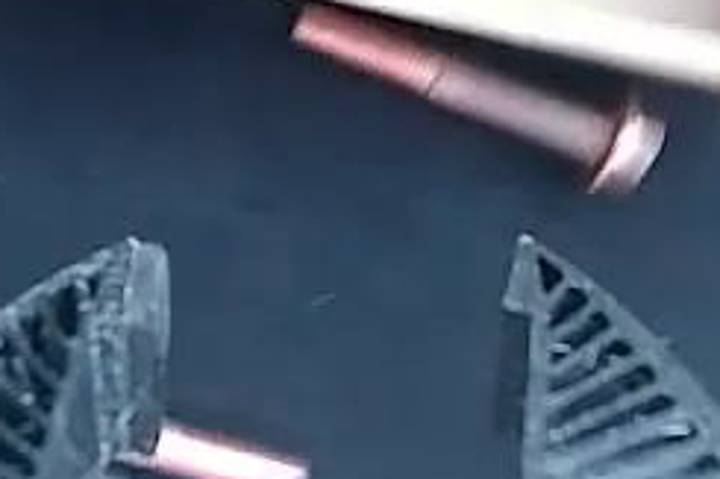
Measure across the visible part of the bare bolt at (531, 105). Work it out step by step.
Actual size ≈ 7.1 cm
Opposite edges: (327, 6), (652, 165)
Apparent size = √((652 − 327)² + (165 − 6)²) = 362 px
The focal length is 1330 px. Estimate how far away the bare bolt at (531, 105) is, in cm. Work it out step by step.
Distance = focal length × actual size ÷ apparent size = 1330 × 7.1 ÷ 362 = 26.1 cm
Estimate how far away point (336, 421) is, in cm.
27.8
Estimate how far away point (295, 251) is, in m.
0.278
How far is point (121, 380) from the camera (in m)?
0.119
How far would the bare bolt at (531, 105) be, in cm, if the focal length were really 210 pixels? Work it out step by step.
Distance = focal length × actual size ÷ apparent size = 210 × 7.1 ÷ 362 = 4.1 cm
